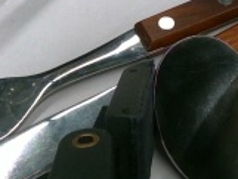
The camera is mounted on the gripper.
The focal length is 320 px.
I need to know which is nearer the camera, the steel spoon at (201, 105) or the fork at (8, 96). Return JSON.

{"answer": "steel spoon"}

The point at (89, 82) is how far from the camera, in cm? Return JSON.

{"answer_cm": 12.0}

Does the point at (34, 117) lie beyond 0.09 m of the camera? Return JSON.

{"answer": true}

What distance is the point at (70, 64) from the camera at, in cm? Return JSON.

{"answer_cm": 12.0}

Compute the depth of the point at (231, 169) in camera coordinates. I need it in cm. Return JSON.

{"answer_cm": 8.5}

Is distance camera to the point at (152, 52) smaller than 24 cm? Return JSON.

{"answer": true}

